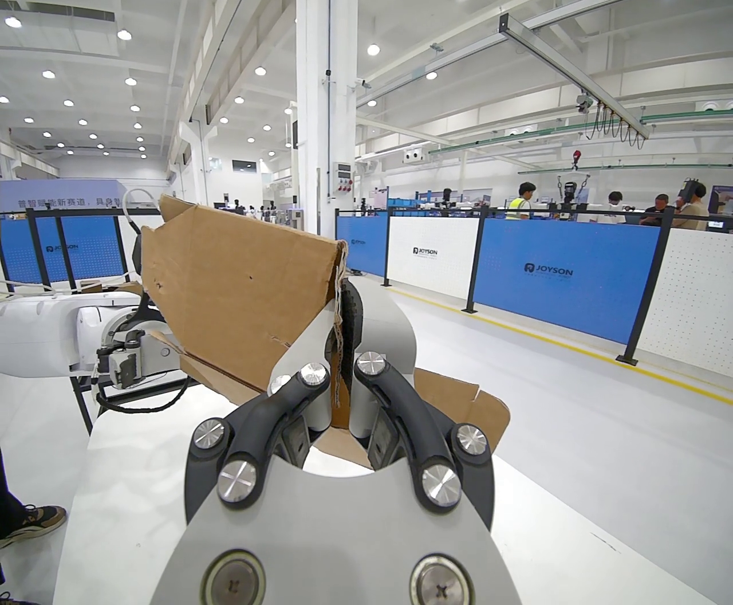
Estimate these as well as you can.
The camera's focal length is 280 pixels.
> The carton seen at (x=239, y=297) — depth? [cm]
15.8 centimetres.
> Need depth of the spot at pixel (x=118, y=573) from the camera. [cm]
28.1 centimetres.
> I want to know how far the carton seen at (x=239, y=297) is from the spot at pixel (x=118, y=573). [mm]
378 millimetres.
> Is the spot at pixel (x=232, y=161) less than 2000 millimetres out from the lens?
No.
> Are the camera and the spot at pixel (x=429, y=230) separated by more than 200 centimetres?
Yes.
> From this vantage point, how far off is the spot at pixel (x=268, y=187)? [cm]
513.5 centimetres.
